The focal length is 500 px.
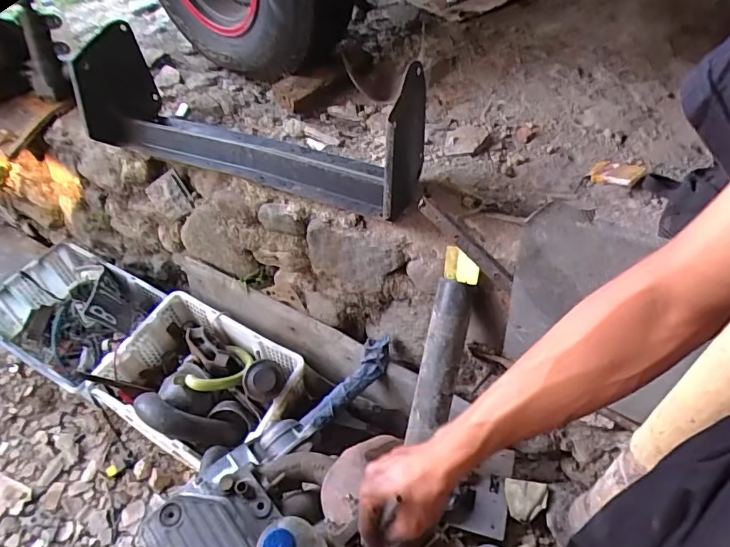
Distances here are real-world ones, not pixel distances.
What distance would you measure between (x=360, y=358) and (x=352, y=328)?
8.2 centimetres

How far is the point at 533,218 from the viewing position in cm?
72.4

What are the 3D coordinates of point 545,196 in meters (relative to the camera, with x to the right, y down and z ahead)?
(0.391, -0.168, 1.081)

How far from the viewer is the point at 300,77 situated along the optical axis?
1.48 metres

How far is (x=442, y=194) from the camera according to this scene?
111.4 centimetres

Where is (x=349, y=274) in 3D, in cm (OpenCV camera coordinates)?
(-3.5, 0.2, 114.3)

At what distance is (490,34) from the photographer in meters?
1.67

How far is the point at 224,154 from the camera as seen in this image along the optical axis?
121.9cm

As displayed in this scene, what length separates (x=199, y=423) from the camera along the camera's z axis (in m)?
1.19

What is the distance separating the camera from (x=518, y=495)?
116.1 centimetres

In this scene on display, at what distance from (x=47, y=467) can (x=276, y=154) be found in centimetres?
105.8

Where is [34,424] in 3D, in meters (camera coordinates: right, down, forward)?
(-0.951, 0.434, 1.425)

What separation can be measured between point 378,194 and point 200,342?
2.136ft

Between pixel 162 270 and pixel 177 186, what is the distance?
0.32 m

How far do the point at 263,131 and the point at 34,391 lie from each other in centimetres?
103.2

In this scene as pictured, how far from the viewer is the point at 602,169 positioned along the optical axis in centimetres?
110.5

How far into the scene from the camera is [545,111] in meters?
1.34

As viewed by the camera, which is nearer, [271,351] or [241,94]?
[271,351]

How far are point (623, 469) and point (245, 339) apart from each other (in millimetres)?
926

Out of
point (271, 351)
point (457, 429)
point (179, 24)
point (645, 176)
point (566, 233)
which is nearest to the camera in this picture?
point (457, 429)

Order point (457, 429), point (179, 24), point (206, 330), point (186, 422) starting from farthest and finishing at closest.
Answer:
point (179, 24), point (206, 330), point (186, 422), point (457, 429)

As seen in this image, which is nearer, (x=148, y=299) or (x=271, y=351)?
(x=271, y=351)
